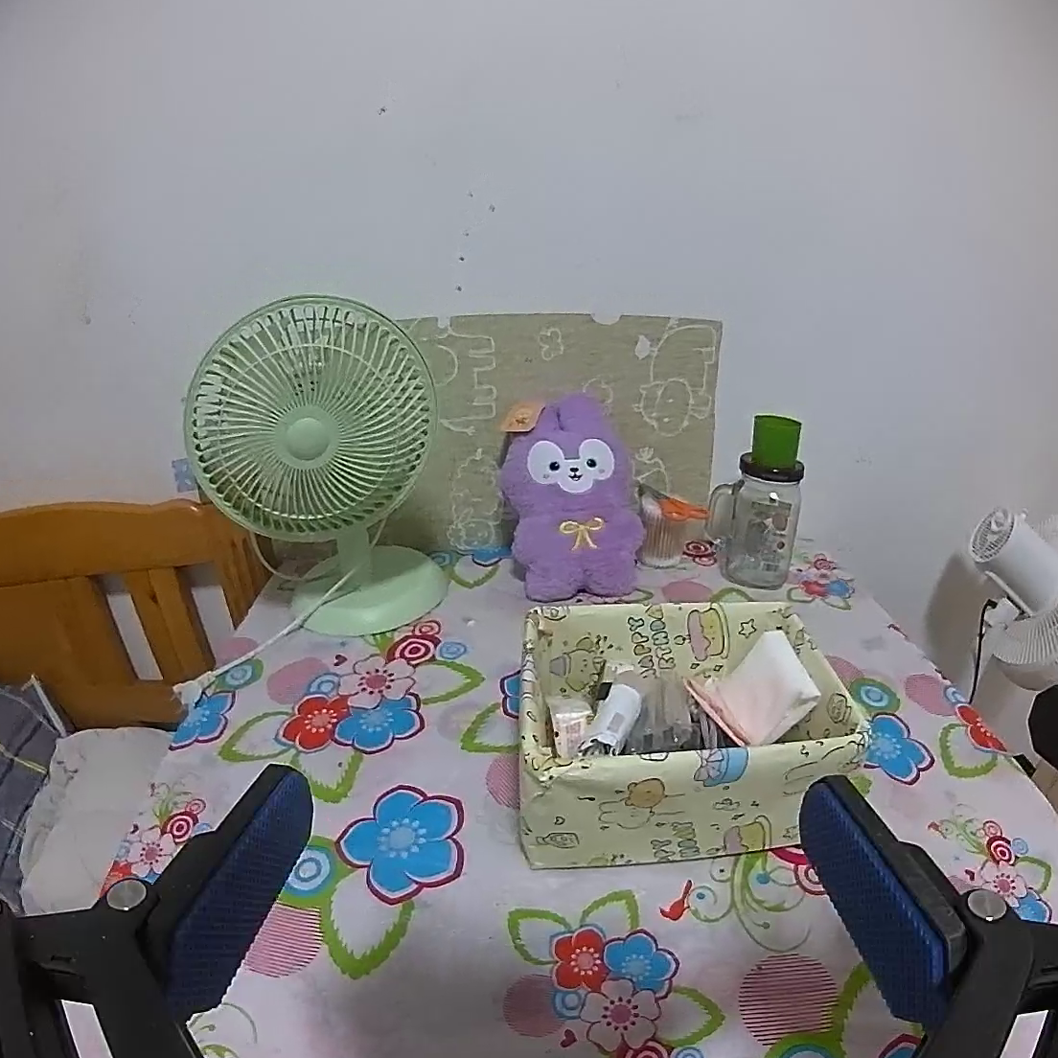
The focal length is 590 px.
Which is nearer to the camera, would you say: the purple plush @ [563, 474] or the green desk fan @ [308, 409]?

the green desk fan

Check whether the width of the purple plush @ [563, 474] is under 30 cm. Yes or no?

yes

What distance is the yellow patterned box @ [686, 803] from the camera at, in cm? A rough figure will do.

29 cm

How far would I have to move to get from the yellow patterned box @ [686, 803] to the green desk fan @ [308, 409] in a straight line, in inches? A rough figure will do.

15 in

